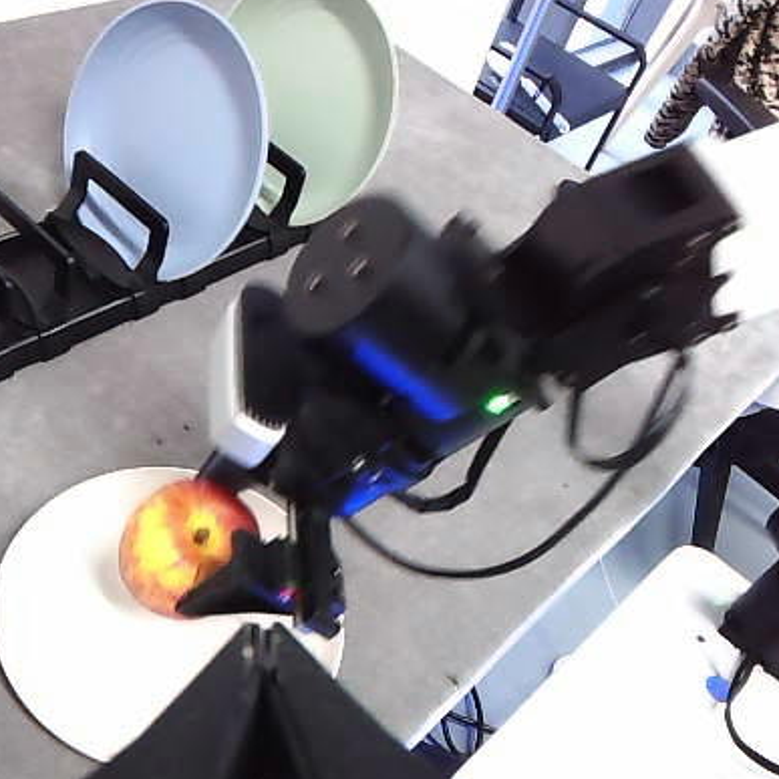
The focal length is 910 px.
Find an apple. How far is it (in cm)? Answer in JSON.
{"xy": [182, 526], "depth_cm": 47.4}
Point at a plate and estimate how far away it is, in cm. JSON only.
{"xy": [170, 95], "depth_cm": 67.5}
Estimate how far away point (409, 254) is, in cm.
32.0
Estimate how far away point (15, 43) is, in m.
0.90
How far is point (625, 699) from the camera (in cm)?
57.5
